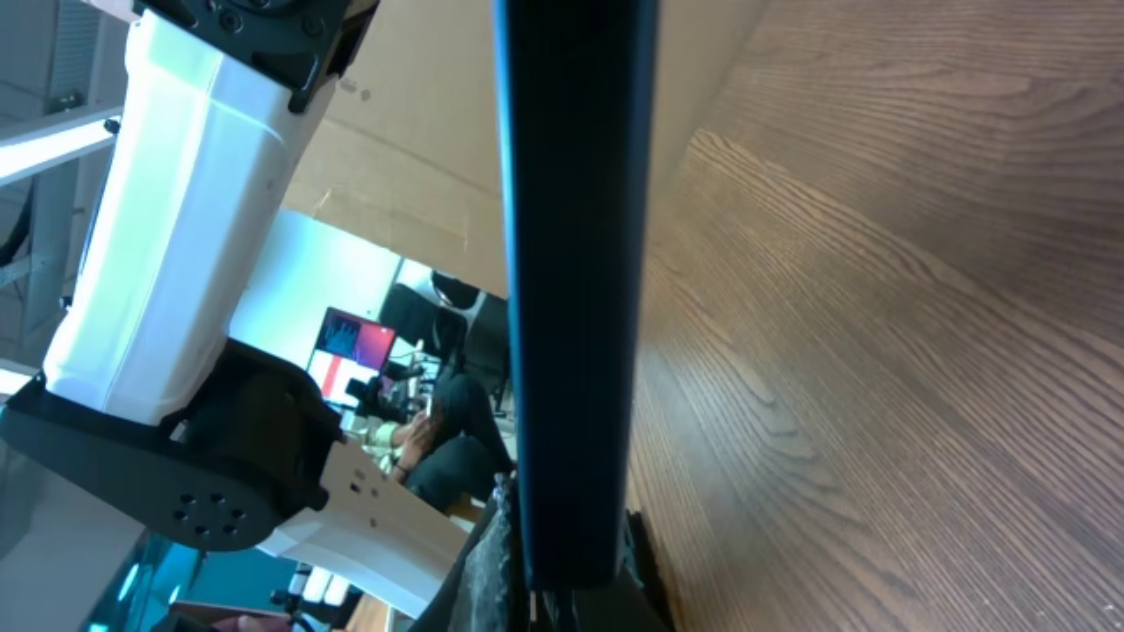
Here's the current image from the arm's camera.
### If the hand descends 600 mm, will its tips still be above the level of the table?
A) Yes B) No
B

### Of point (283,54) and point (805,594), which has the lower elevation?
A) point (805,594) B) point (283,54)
A

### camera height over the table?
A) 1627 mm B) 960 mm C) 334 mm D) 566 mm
C

